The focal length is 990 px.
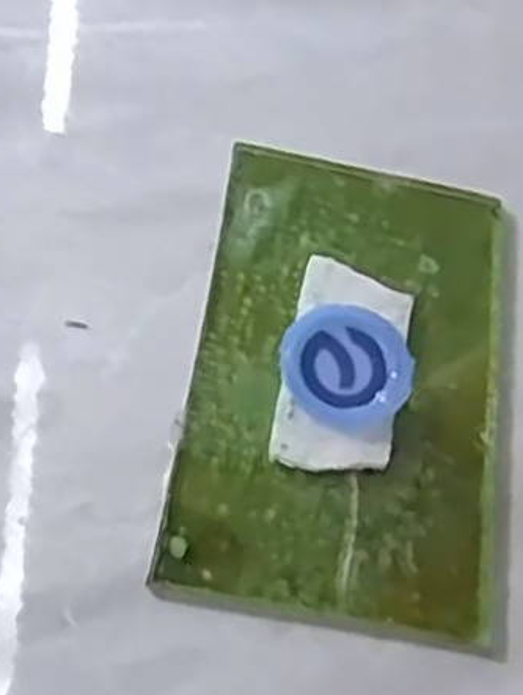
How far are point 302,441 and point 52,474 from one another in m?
0.054

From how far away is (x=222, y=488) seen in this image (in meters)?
0.213

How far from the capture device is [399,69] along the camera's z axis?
0.256 meters

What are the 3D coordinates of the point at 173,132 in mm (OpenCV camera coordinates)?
(-22, -54, 243)

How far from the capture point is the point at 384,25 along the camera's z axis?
0.259 meters

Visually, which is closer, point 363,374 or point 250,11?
point 363,374

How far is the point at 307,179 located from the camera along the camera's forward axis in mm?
237

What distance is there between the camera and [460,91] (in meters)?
0.255

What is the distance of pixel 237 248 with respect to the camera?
0.230m

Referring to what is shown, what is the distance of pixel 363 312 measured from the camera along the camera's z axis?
0.222 metres

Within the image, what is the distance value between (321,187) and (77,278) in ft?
0.202

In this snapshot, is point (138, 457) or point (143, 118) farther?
point (143, 118)

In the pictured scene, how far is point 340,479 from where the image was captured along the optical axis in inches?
8.48

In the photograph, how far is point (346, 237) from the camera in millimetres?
233

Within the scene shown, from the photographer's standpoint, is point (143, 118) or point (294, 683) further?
point (143, 118)

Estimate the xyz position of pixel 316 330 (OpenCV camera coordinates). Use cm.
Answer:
(1.2, -0.4, 22.2)

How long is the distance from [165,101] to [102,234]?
3.9 centimetres

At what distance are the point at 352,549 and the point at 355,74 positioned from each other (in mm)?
119

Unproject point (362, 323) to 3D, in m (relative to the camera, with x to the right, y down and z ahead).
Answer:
(0.022, -0.005, 0.222)

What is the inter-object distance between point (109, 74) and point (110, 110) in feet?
0.034

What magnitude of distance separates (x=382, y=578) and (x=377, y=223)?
8.1 cm
